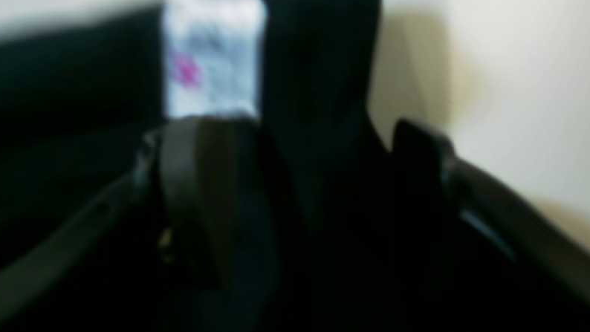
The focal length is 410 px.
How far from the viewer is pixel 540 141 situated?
17.5 cm

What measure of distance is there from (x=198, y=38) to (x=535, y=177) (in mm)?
147

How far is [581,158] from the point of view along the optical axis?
0.174 metres

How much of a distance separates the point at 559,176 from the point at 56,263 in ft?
0.611

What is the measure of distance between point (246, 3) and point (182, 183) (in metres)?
0.071

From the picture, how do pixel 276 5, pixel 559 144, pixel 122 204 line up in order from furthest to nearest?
pixel 559 144, pixel 276 5, pixel 122 204

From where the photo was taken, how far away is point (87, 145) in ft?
0.482

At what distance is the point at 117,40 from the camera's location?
139 mm

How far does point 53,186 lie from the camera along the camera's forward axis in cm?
14.6

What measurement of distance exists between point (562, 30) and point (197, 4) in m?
0.167

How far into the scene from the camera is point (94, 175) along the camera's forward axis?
0.477ft

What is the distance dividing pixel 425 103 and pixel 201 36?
0.324ft

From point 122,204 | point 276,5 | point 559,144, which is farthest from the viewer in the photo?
point 559,144

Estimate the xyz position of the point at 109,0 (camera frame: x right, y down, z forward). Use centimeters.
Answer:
(-8.1, -7.2, 18.3)

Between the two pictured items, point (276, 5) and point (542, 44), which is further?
point (542, 44)

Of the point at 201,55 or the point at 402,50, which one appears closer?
the point at 201,55

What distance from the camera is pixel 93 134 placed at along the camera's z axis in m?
0.147

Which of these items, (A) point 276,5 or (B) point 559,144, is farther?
(B) point 559,144

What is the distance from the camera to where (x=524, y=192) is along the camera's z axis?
0.557 feet

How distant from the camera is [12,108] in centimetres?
14.3

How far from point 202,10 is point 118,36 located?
3.0 centimetres

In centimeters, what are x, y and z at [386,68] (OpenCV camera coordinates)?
(4.1, -4.3, 18.1)

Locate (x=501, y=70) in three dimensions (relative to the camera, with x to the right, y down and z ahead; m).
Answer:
(0.094, -0.043, 0.183)
